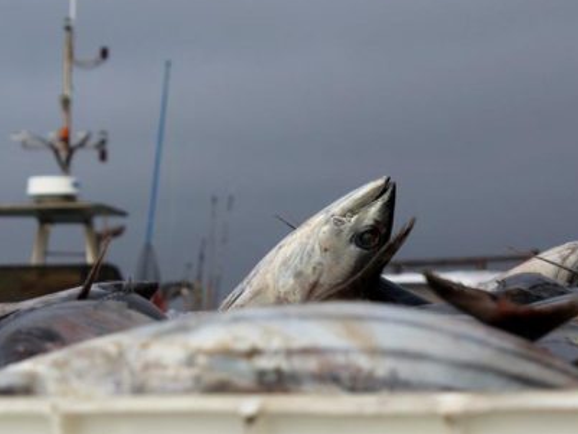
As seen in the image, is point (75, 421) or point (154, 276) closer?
point (75, 421)

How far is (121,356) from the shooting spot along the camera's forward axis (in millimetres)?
1762

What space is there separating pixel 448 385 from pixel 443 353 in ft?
0.17

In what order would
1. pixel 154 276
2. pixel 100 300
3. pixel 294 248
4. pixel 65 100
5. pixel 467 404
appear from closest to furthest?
pixel 467 404 < pixel 100 300 < pixel 294 248 < pixel 154 276 < pixel 65 100

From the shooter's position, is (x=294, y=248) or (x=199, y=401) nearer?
(x=199, y=401)

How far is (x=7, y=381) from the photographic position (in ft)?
5.97

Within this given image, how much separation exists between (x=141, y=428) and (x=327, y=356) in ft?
0.94

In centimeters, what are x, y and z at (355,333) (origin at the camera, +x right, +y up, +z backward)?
(10, -17, -170)

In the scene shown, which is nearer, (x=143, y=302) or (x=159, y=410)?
(x=159, y=410)

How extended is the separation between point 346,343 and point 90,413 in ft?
1.22

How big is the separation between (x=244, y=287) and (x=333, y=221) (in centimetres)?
47

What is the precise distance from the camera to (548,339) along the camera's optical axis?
7.43 feet

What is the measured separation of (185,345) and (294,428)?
28cm

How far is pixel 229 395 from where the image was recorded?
5.25 feet

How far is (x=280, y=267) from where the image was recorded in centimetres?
423

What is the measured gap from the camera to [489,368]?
1649 millimetres

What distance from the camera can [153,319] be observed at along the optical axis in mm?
2865

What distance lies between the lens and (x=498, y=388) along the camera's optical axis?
1630mm

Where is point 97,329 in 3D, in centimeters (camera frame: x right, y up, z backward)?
(-39, -23, -243)

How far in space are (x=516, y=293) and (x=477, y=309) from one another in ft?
4.60

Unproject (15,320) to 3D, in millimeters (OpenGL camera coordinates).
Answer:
(-625, -237, -2707)

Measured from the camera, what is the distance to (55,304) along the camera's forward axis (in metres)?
2.88

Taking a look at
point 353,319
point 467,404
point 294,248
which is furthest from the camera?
point 294,248
